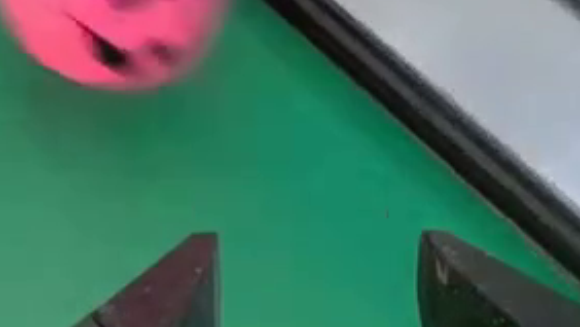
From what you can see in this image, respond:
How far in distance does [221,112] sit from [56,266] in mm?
115

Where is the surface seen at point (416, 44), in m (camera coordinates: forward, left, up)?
(1.508, -0.280, 0.267)

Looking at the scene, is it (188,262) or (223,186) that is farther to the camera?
(223,186)

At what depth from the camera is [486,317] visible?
0.084m

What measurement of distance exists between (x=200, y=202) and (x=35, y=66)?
0.383ft

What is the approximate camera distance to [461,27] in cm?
155.9

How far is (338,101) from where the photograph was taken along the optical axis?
1.204ft

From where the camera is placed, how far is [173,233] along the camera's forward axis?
12.32 inches

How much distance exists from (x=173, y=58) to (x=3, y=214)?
0.114 metres

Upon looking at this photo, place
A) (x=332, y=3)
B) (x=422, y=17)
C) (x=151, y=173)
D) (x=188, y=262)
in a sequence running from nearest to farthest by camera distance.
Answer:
(x=188, y=262) < (x=151, y=173) < (x=332, y=3) < (x=422, y=17)

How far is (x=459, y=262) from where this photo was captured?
0.096 metres

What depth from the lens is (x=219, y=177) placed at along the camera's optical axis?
331 mm

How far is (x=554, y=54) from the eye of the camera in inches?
61.80

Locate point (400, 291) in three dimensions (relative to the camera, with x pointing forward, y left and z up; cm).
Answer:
(31.7, -5.1, -6.0)

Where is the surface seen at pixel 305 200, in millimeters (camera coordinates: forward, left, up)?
(333, -7, -18)

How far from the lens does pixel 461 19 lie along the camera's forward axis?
5.155ft

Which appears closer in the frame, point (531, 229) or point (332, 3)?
point (531, 229)

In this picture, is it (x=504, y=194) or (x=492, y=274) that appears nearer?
(x=492, y=274)

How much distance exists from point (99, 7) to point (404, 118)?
0.170 m

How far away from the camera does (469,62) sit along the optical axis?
1.506m

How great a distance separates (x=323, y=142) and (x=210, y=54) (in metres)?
0.081

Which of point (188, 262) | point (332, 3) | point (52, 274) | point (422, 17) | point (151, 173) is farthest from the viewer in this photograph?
point (422, 17)

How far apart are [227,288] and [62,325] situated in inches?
2.88
